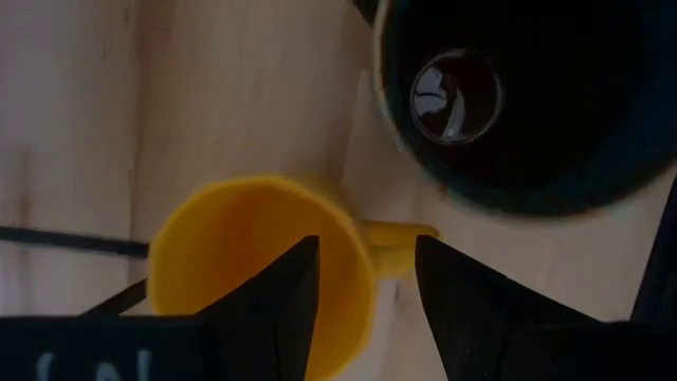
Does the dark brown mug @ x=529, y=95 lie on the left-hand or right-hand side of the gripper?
Right!
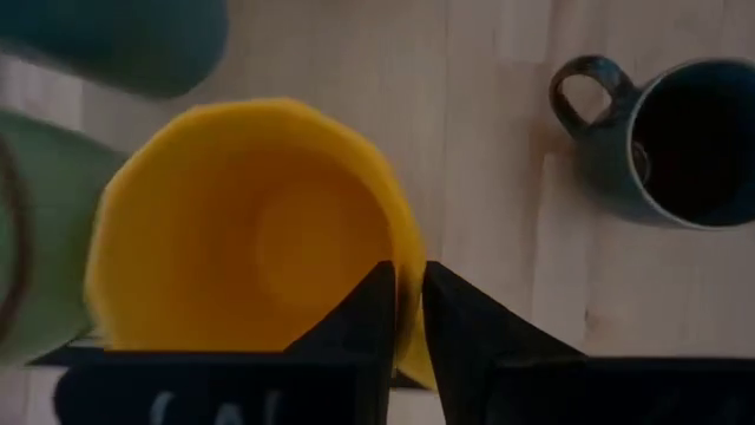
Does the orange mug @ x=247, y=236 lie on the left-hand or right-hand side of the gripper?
Left!
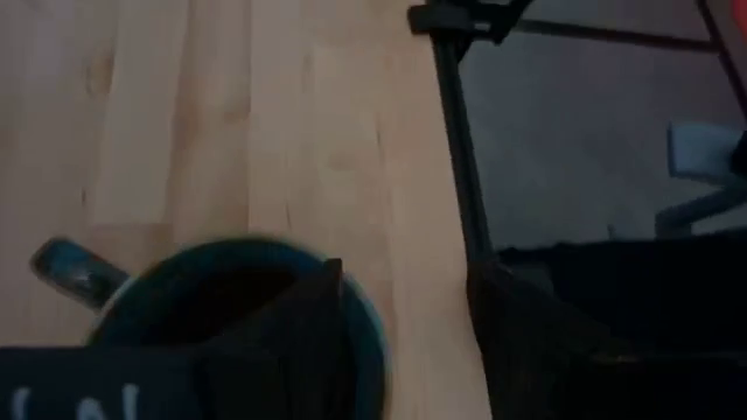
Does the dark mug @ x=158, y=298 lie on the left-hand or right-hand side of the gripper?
Left!
